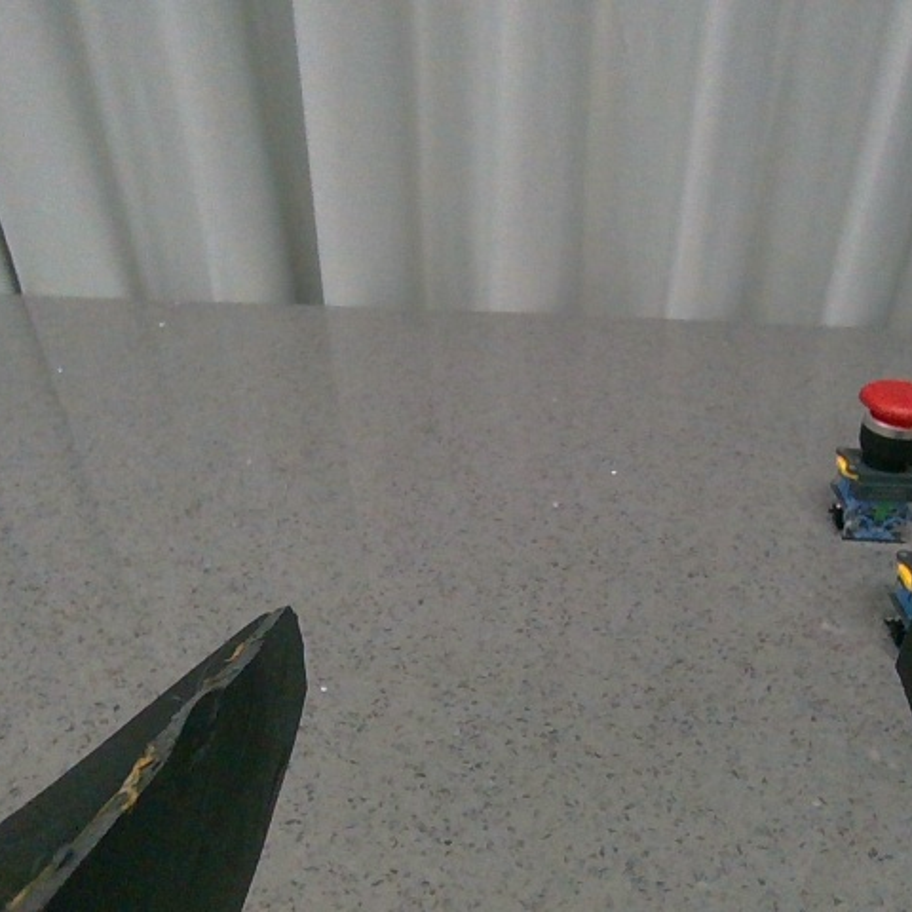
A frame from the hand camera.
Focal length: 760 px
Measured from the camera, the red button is 35.4 centimetres away.
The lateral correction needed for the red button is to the right.
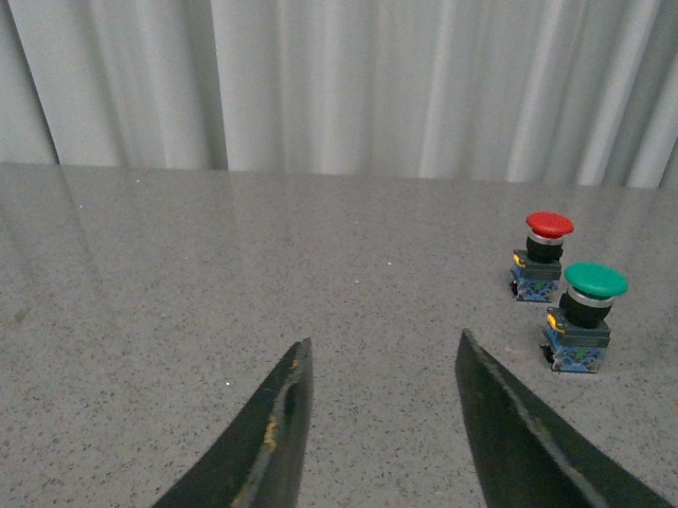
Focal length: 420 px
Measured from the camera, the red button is 35.4 centimetres away.
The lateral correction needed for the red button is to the right.
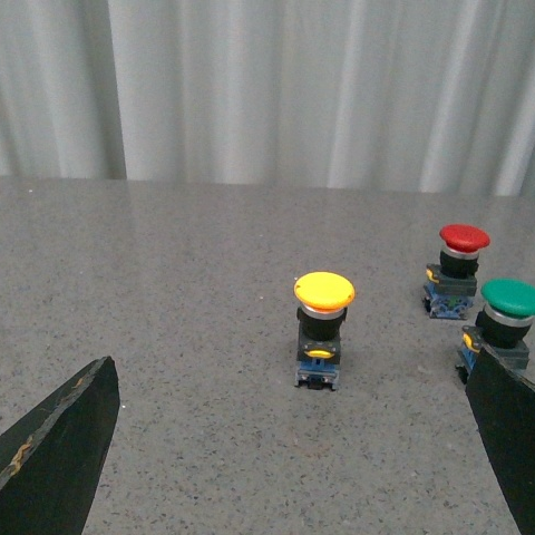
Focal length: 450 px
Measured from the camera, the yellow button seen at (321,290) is 28.4 centimetres away.
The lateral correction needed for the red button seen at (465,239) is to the right.
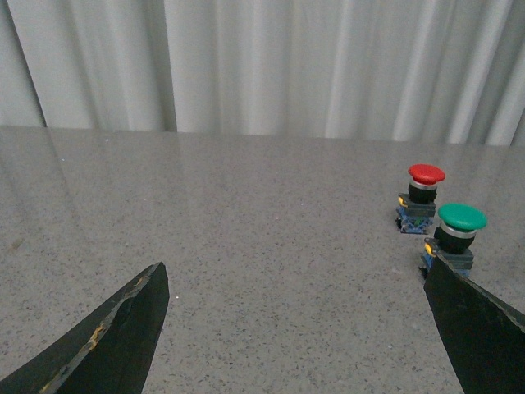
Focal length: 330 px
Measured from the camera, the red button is 35.4 centimetres away.
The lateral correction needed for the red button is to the right.
